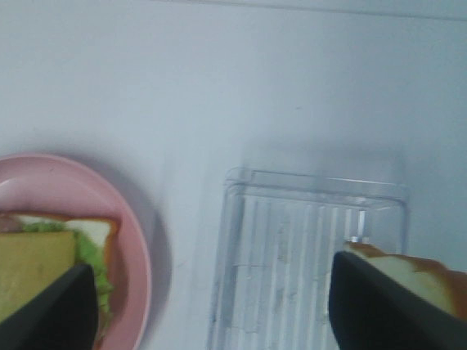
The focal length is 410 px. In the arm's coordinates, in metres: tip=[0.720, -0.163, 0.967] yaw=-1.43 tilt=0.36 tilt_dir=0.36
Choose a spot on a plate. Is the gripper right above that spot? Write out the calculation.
Plate: pixel (42, 183)
Going straight down, the gripper lands at: (219, 213)
Error right in the image ≈ -0.149 m
Error up in the image ≈ 0.024 m
Image right, in the arm's axes = (cos(yaw), sin(yaw)) = (cos(-1.43), sin(-1.43)) = (0.140, -0.990)
Image up, in the arm's axes = (-sin(yaw), cos(yaw)) = (0.990, 0.140)
Move = error right × image right + error up × image up = -0.149 × (0.140, -0.990) + 0.024 × (0.990, 0.140) = (0.003, 0.151) m
New position = tip + move = (0.720, -0.163) + (0.003, 0.151) = (0.723, -0.012) m
Distance to move = √(0.003² + 0.151²) = 0.151 m
Lined up (within 0.02 m)? 0.151 ≥ 0.02, so no
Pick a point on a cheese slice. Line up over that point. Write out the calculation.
Cheese slice: pixel (10, 266)
Going straight down, the gripper lands at: (219, 213)
Error right in the image ≈ -0.161 m
Error up in the image ≈ -0.039 m
Image right, in the arm's axes = (cos(yaw), sin(yaw)) = (cos(-1.43), sin(-1.43)) = (0.140, -0.990)
Image up, in the arm's axes = (-sin(yaw), cos(yaw)) = (0.990, 0.140)
Move = error right × image right + error up × image up = -0.161 × (0.140, -0.990) + (-0.039) × (0.990, 0.140) = (-0.061, 0.154) m
New position = tip + move = (0.720, -0.163) + (-0.061, 0.154) = (0.659, -0.009) m
Distance to move = √((-0.061)² + 0.154²) = 0.166 m
Lined up to begin with (within 0.02 m)? 0.166 ≥ 0.02, so no
